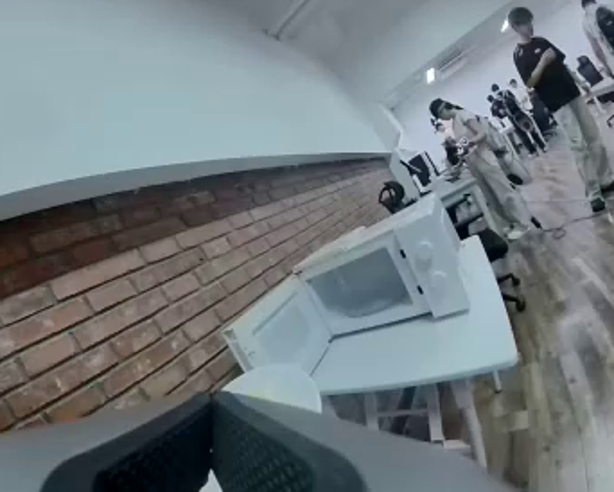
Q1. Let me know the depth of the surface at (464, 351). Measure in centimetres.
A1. around 53cm

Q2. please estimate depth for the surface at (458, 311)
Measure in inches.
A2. around 26in

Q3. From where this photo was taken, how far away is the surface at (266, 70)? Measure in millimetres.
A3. around 1547mm

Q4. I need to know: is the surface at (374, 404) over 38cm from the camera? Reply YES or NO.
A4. YES

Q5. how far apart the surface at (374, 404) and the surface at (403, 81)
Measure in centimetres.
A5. around 375cm

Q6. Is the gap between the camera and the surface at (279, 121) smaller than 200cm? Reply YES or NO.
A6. YES

